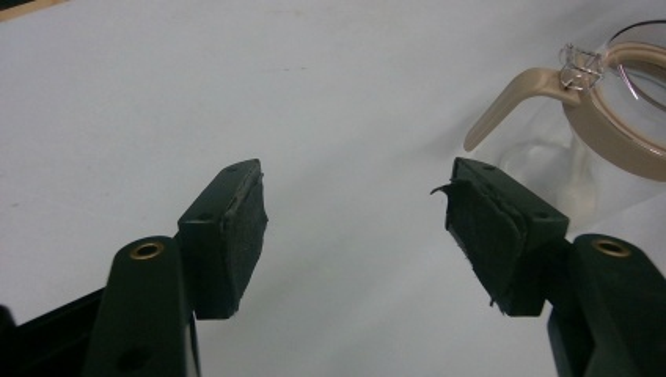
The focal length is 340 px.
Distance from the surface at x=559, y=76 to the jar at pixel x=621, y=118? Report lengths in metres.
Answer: 0.039
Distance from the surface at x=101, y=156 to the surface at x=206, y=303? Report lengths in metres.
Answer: 0.207
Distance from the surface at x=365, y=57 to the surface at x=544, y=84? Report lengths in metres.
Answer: 0.160
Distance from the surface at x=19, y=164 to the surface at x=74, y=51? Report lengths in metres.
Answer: 0.107
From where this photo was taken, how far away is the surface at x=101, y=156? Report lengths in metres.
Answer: 0.232
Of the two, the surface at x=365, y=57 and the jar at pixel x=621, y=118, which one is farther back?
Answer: surface at x=365, y=57
